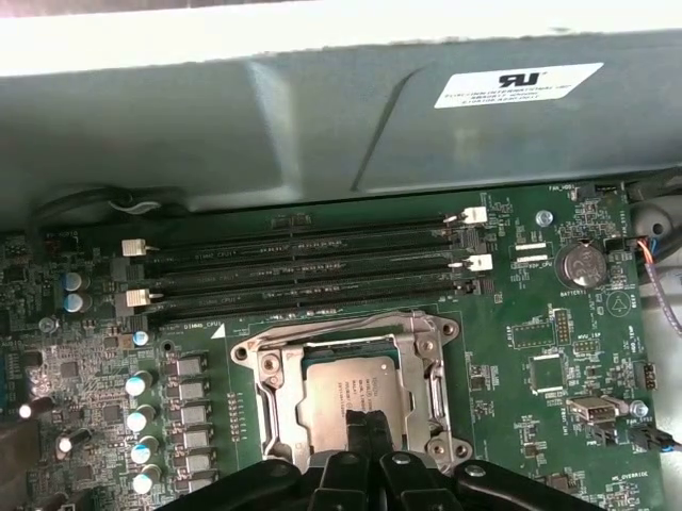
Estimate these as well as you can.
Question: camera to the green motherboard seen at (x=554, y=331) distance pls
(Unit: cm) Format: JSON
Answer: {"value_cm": 19.7}

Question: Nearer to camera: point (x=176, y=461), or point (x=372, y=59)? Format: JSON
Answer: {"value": "point (x=372, y=59)"}

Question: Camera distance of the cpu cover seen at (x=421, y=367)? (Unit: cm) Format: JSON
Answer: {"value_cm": 18.4}

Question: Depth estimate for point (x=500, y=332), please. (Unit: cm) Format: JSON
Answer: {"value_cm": 19.5}

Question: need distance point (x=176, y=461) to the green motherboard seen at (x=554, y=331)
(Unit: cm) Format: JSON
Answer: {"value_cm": 18.2}

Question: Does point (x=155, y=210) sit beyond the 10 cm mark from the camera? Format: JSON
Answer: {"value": true}

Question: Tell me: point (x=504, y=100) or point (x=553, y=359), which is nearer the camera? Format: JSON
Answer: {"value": "point (x=504, y=100)"}

